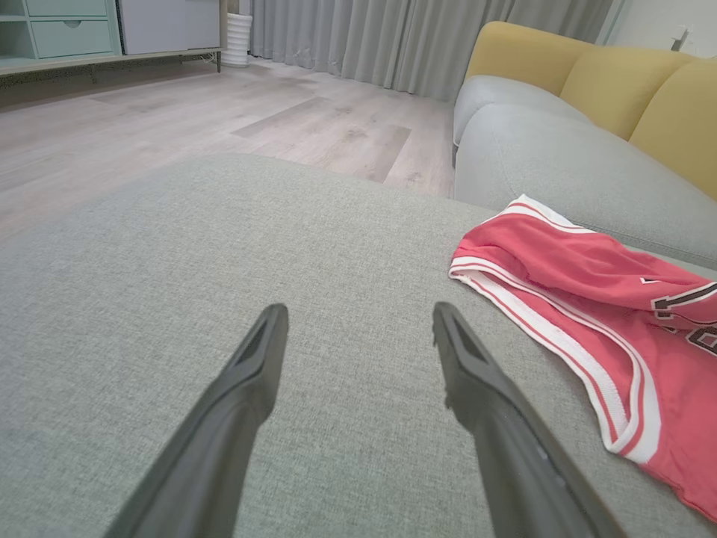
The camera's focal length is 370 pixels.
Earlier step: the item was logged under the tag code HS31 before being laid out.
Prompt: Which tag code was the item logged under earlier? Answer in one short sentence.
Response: The item was logged under tag code HS31.

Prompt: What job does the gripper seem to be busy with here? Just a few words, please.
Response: Handling or folding a garment

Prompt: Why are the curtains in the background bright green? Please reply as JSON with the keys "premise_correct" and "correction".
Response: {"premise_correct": false, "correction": "The curtains in the background are grey, not bright green."}

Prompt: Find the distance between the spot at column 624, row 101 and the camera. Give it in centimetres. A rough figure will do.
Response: 150cm

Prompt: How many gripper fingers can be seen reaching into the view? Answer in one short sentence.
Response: Two gripper fingers can be seen.

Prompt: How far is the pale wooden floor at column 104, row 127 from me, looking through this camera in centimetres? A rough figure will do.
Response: 144cm

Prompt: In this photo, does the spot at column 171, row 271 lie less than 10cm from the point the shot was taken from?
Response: no

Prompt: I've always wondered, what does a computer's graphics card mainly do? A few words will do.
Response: Renders images for the display

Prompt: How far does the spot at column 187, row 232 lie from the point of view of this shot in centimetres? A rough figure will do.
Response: 29cm

